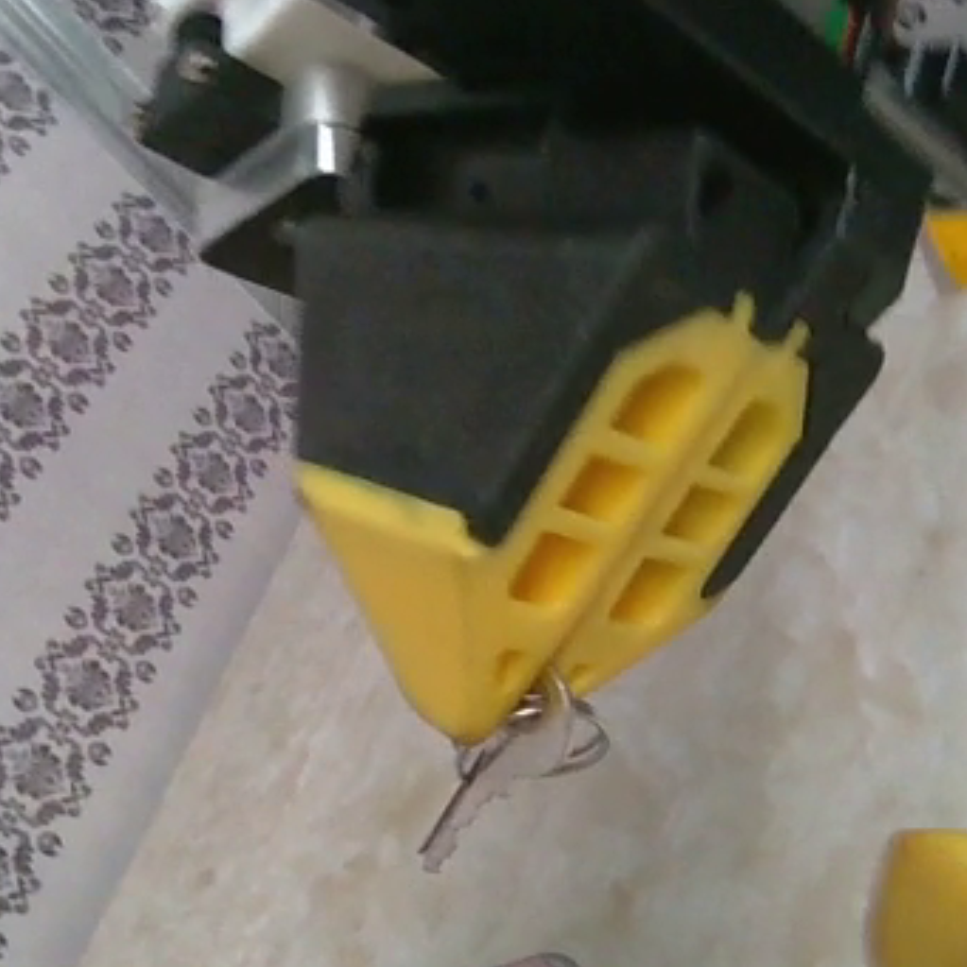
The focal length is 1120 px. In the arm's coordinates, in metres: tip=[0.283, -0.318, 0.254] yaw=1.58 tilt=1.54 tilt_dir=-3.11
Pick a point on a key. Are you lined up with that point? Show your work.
Key: pixel (531, 747)
Going straight down, the gripper lands: below the image
Error right in the image ≈ 0.000 m
Error up in the image ≈ 0.044 m
Image right, in the arm's axes = (cos(yaw), sin(yaw)) = (cos(1.58), sin(1.58)) = (-0.009, 1.000)
Image up, in the arm's axes = (-sin(yaw), cos(yaw)) = (-1.000, -0.009)
Move = error right * image right + error up * image up = 0.000 * (-0.009, 1.000) + 0.044 * (-1.000, -0.009) = (-0.044, 0.000) m
Goal = tip + move = (0.283, -0.318) + (-0.044, 0.000) = (0.239, -0.318) m
Distance to move = sqrt((-0.044)^2 + 0.000^2) = 0.044 m
Lined up (within 0.02 m)? 0.044 >= 0.02, so no
